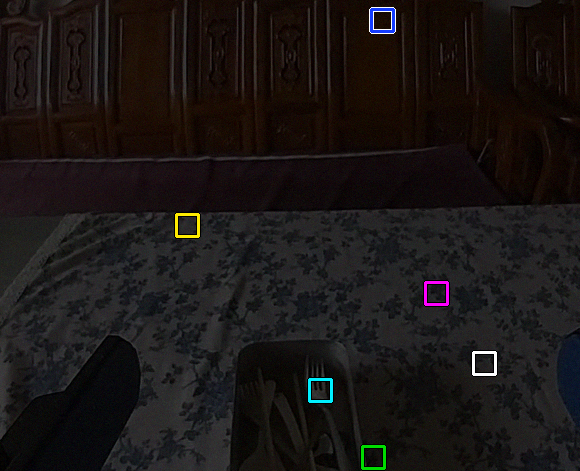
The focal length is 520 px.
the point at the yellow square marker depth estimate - 93.8 cm
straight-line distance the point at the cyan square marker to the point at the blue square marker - 122.4 cm
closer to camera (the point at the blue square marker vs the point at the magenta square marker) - the point at the magenta square marker
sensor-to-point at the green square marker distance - 49.7 cm
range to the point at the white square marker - 60.3 cm
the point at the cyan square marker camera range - 57.2 cm
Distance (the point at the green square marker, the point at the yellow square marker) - 57.1 cm
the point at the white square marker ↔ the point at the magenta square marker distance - 15.5 cm
